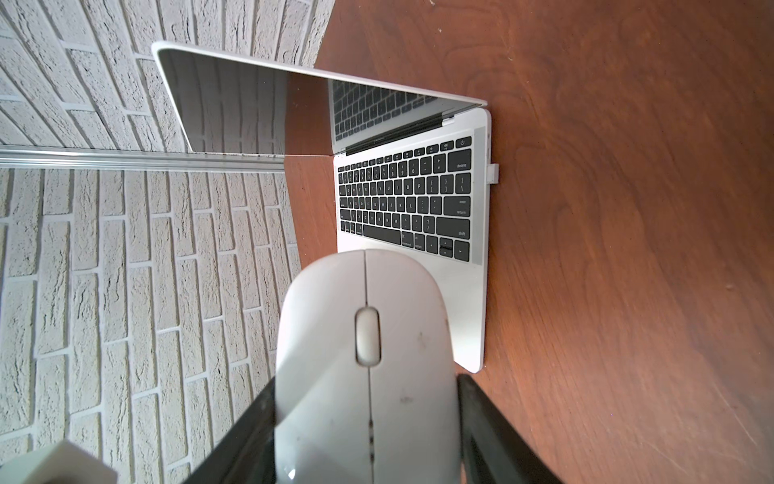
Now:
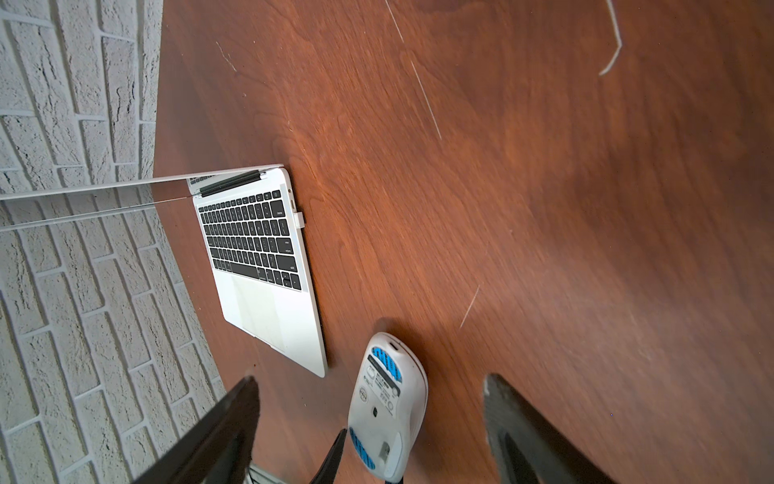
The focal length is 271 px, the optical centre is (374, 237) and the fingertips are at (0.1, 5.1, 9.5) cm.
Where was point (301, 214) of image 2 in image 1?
[497, 167]
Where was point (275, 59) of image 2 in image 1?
out of view
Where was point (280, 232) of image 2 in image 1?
[455, 189]
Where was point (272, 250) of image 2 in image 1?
[433, 211]
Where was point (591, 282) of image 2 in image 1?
out of view
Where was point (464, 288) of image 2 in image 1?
out of view
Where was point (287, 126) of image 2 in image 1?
[504, 55]
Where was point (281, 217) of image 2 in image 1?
[463, 171]
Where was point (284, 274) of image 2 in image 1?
[444, 241]
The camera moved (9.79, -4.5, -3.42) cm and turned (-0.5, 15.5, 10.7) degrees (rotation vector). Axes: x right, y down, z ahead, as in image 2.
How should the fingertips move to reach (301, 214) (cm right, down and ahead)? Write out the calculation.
In image 1: (497, 167)
Lens distortion: small
Corrected for the turn = (497, 167) rotated by (0.5, -15.5, -10.7) degrees = (403, 156)
Disparity in x = 403 - 301 = 102 px
Pixels from centre = 403 - 374 = 29 px
Depth = (focal length * move right - pixels from centre * move ahead) / disparity = (271 * 9.79 - 29 * (-3.42)) / 102 = (2653.09 - (-99.18)) / 102 = 2752.27 / 102 = 27.0 cm
Right of the camera ~ -7.3 cm
Down from the camera ~ -2.1 cm
Offset = (right, down, depth) - fingertips = (-7.3, -2.1, 27.0) - (0.1, 5.1, 9.5) = (-7.4, -7.2, 17.5) cm
If I closed now, would that point be between the fingertips? no
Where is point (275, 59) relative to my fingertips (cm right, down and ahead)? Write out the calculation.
In image 1: out of view, so can't triangulate
Depth ~ 24.6 cm
Right of the camera ~ -9.0 cm
Down from the camera ~ -15.1 cm
Offset = (right, down, depth) - fingertips = (-9.0, -15.1, 24.6) - (0.1, 5.1, 9.5) = (-9.1, -20.2, 15.1) cm
If I closed now, would that point be between the fingertips? no
